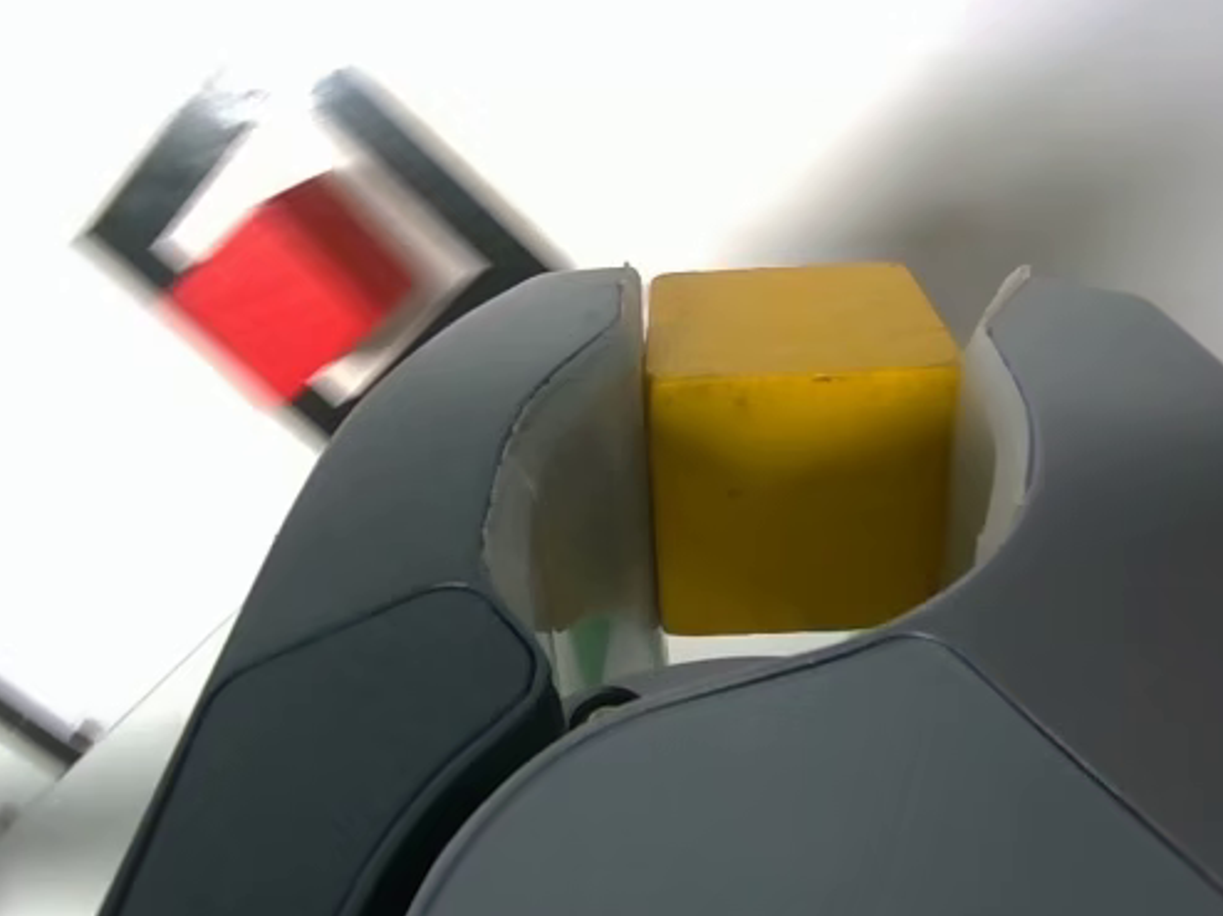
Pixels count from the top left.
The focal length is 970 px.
### Moving straight from the camera at a steady speed, which of the yellow cube at (800, 380) or the red cube at (305, 280) would be reached sooner?
the yellow cube

### Relative to the yellow cube at (800, 380), is steering to the right a move toward or away from it?
toward

### From the camera's angle, does the yellow cube at (800, 380) head right if it's pushed at the red cube at (305, 280)?
no

